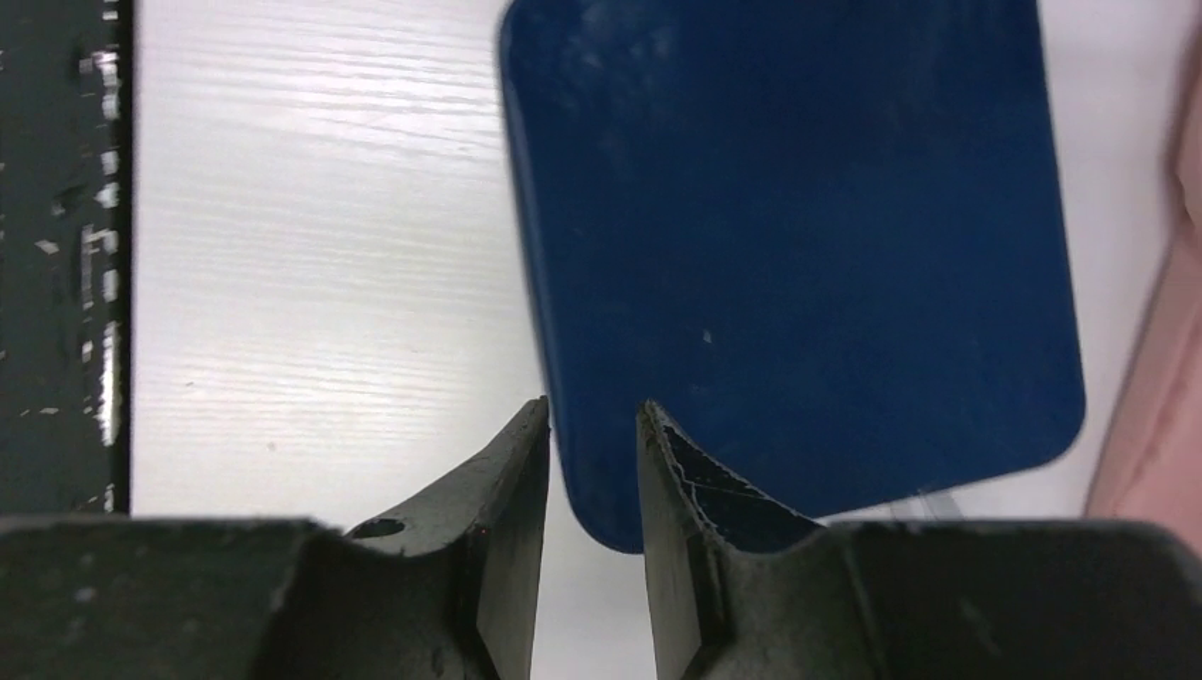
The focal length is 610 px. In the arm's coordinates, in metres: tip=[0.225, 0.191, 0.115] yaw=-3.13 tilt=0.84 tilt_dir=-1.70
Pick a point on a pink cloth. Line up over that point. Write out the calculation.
Pink cloth: at (1150, 471)
Going straight down, the gripper lands at: (555, 366)
Offset right in the picture ≈ 0.270 m
Offset up in the picture ≈ -0.051 m
Picture right, in the arm's axes = (cos(yaw), sin(yaw)) = (cos(-3.13), sin(-3.13)) = (-1.000, -0.012)
Picture up, in the arm's axes = (-sin(yaw), cos(yaw)) = (0.012, -1.000)
Move = offset right × picture right + offset up × picture up = 0.270 × (-1.000, -0.012) + (-0.051) × (0.012, -1.000) = (-0.271, 0.048) m
Target = tip + move = (0.225, 0.191) + (-0.271, 0.048) = (-0.046, 0.239) m
Distance to move = √((-0.271)² + 0.048²) = 0.275 m
Lined up already (within 0.02 m)? 0.275 ≥ 0.02, so no
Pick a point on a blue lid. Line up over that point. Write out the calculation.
Blue lid: at (787, 155)
Going straight down, the gripper lands at: (555, 366)
Offset right in the picture ≈ 0.084 m
Offset up in the picture ≈ 0.081 m
Picture right, in the arm's axes = (cos(yaw), sin(yaw)) = (cos(-3.13), sin(-3.13)) = (-1.000, -0.012)
Picture up, in the arm's axes = (-sin(yaw), cos(yaw)) = (0.012, -1.000)
Move = offset right × picture right + offset up × picture up = 0.084 × (-1.000, -0.012) + 0.081 × (0.012, -1.000) = (-0.083, -0.082) m
Target = tip + move = (0.225, 0.191) + (-0.083, -0.082) = (0.142, 0.109) m
Distance to move = √((-0.083)² + (-0.082)²) = 0.117 m
Lined up already (within 0.02 m)? 0.117 ≥ 0.02, so no
